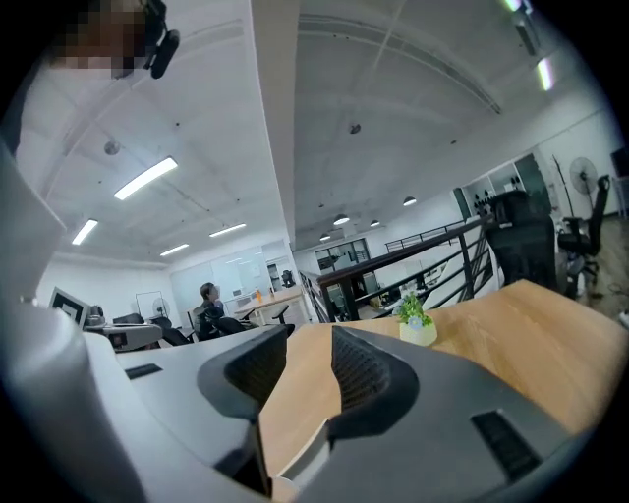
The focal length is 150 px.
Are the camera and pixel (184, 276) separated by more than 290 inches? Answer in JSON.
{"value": false}
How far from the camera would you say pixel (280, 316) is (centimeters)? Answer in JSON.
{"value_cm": 139.9}
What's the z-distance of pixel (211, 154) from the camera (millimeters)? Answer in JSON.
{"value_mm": 2228}
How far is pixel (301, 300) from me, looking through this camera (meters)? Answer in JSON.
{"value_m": 1.993}
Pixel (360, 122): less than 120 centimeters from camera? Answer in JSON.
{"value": false}
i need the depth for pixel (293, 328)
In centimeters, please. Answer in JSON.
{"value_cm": 158.5}
